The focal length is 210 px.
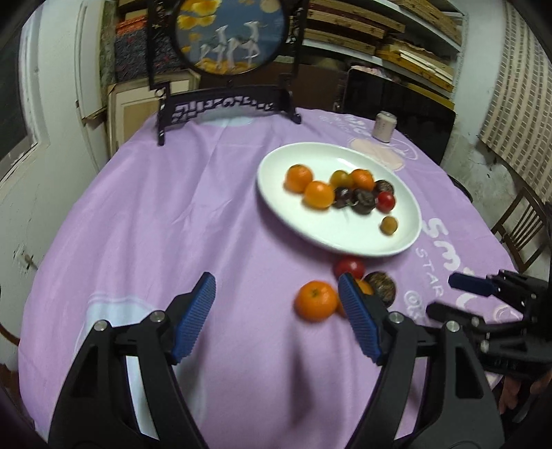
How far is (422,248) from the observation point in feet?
0.879

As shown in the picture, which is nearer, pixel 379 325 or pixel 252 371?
pixel 379 325

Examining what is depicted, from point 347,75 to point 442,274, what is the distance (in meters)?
1.177

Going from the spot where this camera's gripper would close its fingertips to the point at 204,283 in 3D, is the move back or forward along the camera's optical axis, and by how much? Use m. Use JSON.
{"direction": "back", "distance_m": 0.026}

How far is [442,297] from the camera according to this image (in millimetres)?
205

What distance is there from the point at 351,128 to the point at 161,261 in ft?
2.079

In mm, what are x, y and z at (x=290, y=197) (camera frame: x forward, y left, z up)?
(297, -21, 31)

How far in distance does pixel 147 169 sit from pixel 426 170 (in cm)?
66.0

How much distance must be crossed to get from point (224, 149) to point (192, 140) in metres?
0.092

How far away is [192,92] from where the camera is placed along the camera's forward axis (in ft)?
1.379

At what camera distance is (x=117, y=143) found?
41.50 inches

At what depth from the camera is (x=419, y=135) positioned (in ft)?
3.899

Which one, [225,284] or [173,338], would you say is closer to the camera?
[173,338]

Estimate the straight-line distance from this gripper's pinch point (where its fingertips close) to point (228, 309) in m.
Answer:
0.079

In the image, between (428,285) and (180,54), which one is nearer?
(428,285)

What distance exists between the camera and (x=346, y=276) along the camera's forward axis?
11.1cm

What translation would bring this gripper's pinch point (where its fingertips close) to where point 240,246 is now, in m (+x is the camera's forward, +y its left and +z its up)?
(0.099, 0.038, 0.005)

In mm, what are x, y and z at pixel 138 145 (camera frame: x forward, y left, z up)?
(388, 313, 167)

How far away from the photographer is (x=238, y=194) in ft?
0.964

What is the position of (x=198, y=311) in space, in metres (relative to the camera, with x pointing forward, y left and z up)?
(0.090, 0.037, -0.044)

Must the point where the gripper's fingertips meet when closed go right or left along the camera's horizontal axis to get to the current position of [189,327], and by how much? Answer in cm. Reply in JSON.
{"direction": "left", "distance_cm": 3.7}

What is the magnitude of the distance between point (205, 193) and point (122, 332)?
24.3cm

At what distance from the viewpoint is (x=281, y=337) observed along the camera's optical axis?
0.168 metres

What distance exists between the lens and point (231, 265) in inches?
8.27

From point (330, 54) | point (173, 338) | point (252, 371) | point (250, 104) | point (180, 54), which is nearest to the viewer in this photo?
point (173, 338)

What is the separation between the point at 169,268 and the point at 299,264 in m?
0.142

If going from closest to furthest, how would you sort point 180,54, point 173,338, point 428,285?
point 173,338 → point 428,285 → point 180,54
